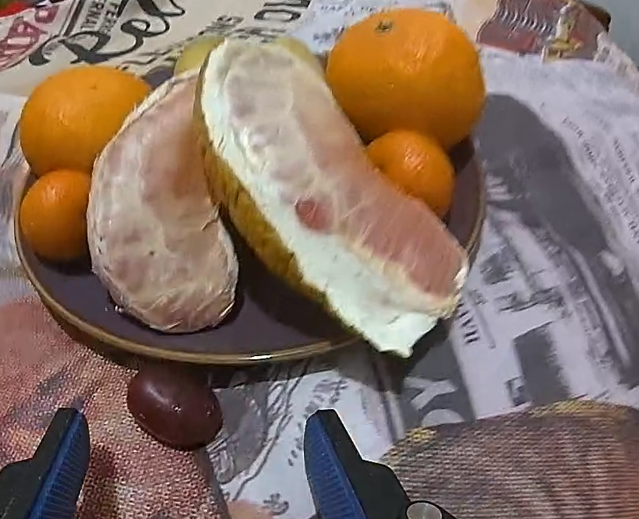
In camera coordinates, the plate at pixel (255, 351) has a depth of 13 centimeters.
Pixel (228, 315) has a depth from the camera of 15 centimeters.
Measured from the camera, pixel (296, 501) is 11 centimeters away.
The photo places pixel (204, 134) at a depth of 14 centimeters.
